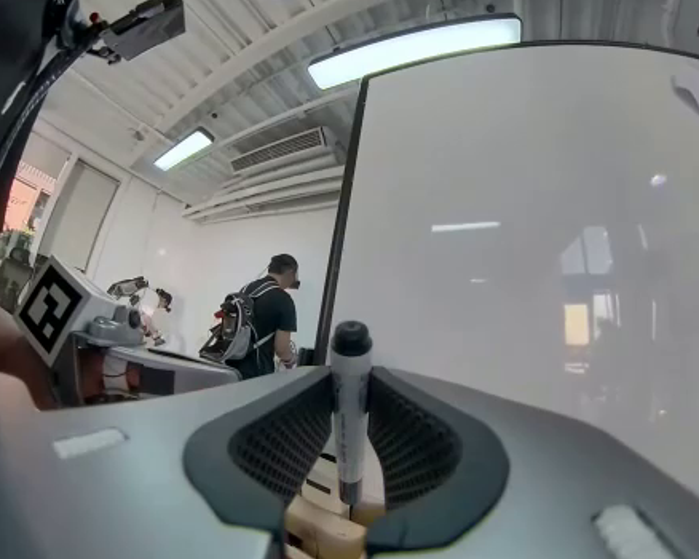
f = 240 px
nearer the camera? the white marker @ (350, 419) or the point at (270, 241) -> The white marker @ (350, 419)
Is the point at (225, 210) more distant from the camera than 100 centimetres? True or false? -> True
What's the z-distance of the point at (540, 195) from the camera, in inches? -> About 9.4 inches
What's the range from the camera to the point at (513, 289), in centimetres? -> About 23.9 centimetres
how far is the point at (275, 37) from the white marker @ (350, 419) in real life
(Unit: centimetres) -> About 178.6 centimetres
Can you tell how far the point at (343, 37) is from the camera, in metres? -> About 1.076 metres
